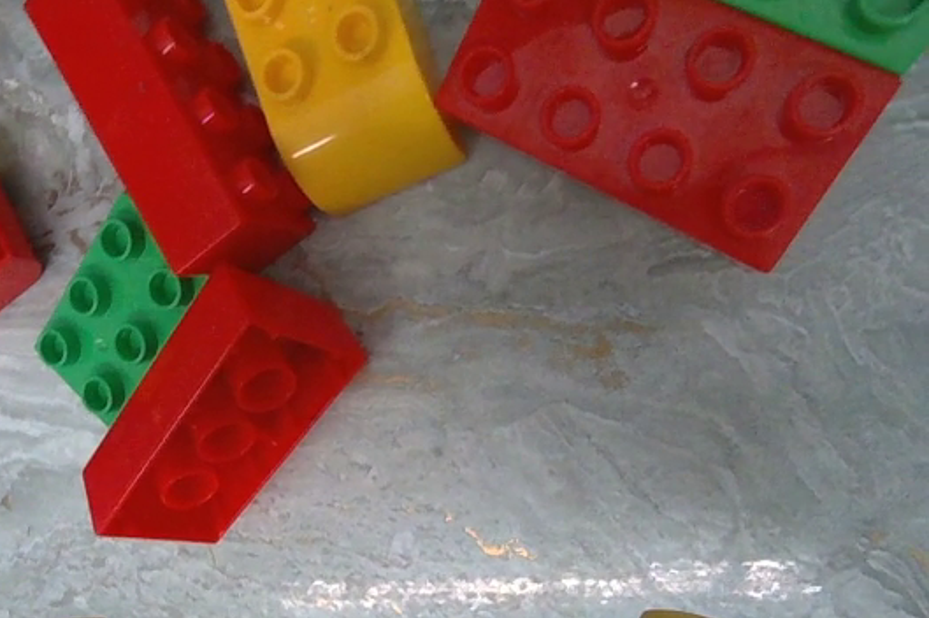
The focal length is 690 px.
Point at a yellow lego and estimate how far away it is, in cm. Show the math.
Position in the image: (334, 37)
Opposite edges: (261, 98), (425, 41)
Apparent size = √((425 − 261)² + (98 − 41)²) = 174 px
Physical size ≈ 3.3 cm
Depth = focal length × physical size / apparent size = 690 × 3.3 / 174 = 13.1 cm
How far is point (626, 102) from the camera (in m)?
0.111
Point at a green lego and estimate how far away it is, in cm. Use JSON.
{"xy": [123, 302], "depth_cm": 15.5}
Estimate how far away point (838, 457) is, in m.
0.125
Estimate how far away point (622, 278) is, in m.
0.133
